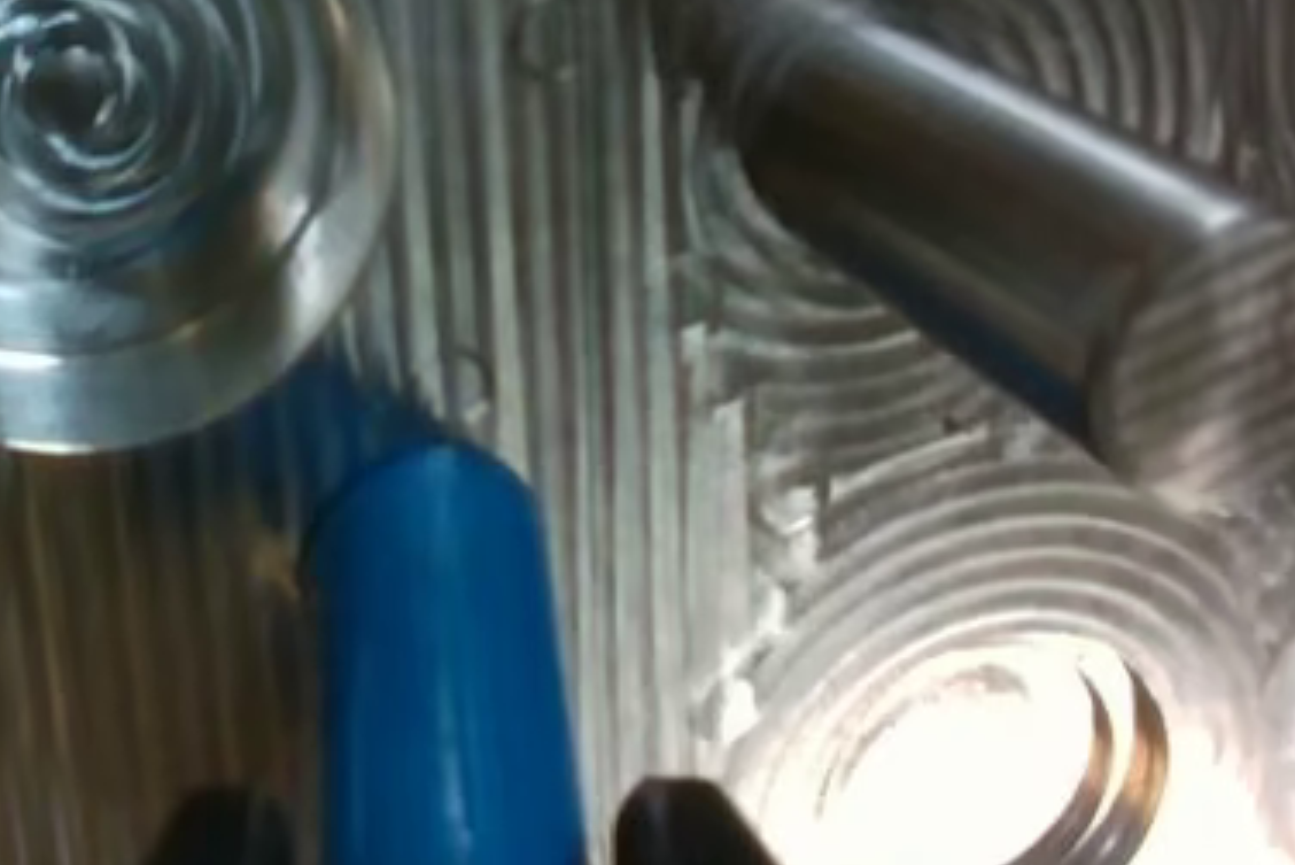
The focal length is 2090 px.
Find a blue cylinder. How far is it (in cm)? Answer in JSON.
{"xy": [435, 752], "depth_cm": 11.3}
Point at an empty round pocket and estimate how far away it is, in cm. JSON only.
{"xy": [70, 149], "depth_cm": 14.1}
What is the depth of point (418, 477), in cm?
14.4
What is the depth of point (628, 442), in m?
0.152
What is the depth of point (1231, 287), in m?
0.108
